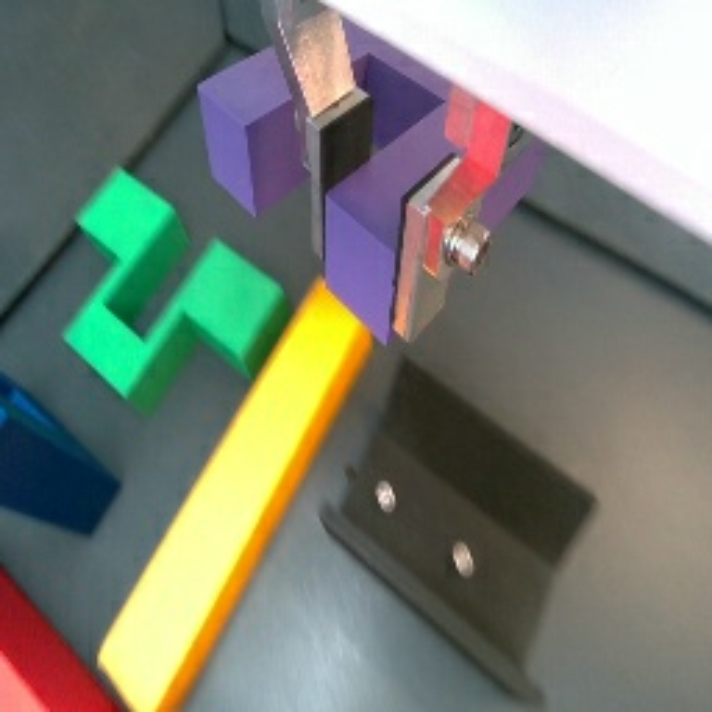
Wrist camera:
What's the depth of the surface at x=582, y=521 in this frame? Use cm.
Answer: 23.0 centimeters
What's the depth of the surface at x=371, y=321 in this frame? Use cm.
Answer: 15.4 centimeters
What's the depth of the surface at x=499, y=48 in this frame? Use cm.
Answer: 6.8 centimeters
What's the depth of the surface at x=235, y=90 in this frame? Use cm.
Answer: 17.7 centimeters
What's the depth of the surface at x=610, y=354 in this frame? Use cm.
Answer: 29.3 centimeters
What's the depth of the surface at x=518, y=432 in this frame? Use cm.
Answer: 27.8 centimeters
